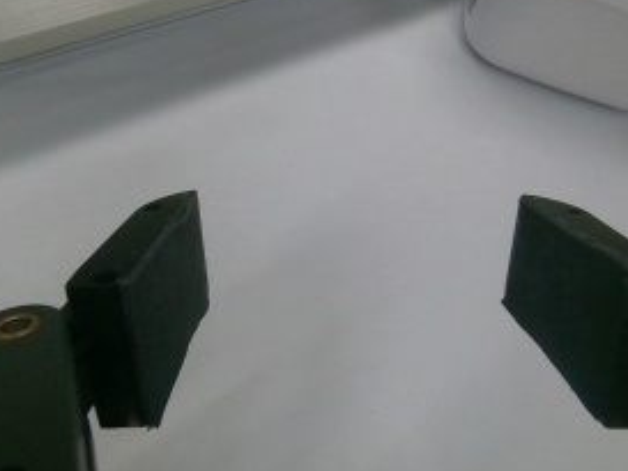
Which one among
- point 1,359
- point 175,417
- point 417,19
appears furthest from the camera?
point 417,19

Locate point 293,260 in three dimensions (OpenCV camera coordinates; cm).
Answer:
(-0.8, 1.0, 18.9)

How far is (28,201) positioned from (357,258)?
0.399 feet

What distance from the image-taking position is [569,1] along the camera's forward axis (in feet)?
0.759

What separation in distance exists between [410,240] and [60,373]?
6.20 inches

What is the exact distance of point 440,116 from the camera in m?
0.243

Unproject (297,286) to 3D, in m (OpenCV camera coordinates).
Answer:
(-0.006, 0.019, 0.184)

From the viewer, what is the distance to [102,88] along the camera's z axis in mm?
211

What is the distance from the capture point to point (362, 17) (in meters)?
0.269

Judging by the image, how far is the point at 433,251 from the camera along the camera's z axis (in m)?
0.203

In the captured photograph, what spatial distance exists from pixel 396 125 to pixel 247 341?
4.93 inches

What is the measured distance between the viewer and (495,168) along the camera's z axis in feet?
0.765

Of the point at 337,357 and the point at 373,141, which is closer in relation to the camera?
the point at 337,357

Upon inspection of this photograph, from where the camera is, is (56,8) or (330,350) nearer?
(330,350)

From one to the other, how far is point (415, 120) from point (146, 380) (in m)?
0.193

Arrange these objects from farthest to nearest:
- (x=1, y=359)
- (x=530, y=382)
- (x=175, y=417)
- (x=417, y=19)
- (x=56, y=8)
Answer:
(x=417, y=19) > (x=56, y=8) > (x=530, y=382) > (x=175, y=417) > (x=1, y=359)

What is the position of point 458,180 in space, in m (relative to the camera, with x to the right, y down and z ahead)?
(0.066, -0.025, 0.225)

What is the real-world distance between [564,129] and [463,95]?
0.057 m

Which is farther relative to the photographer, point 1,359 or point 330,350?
point 330,350

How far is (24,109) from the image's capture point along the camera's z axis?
0.652ft

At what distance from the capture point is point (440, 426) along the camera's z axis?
0.168m

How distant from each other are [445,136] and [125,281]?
19.5 centimetres

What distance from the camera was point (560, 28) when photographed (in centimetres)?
24.4
